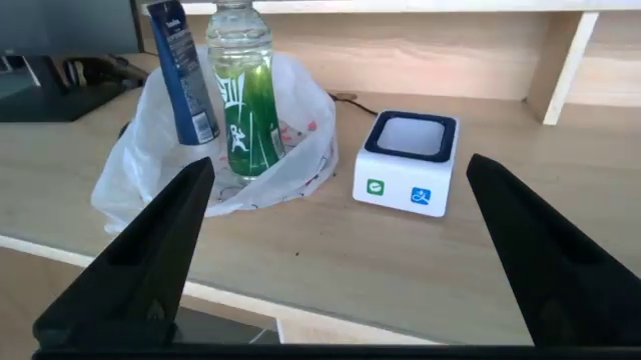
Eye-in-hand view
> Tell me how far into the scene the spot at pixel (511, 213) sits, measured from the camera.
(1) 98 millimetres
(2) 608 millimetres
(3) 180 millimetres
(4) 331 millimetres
1
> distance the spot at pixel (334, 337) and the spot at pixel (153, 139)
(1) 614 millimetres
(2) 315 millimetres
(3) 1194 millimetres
2
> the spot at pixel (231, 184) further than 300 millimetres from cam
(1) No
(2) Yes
2
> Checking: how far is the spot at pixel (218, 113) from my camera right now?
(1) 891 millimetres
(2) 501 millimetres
2
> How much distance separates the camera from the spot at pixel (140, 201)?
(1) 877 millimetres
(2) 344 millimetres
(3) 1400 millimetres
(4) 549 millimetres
2
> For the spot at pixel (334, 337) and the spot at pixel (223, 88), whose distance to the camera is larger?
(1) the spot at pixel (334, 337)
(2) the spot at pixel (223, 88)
2
